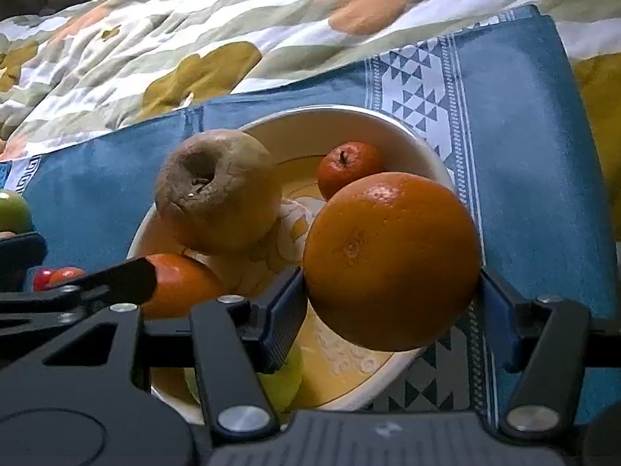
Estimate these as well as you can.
Which of the two, the mandarin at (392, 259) or the large brown apple, is longer in real life?
Answer: the large brown apple
In this wrist-camera image, is the mandarin farther from the camera than the large brown apple or closer to it?
Answer: closer
The large brown apple is the destination. Which way should the mandarin be pushed: left or right?
Answer: left
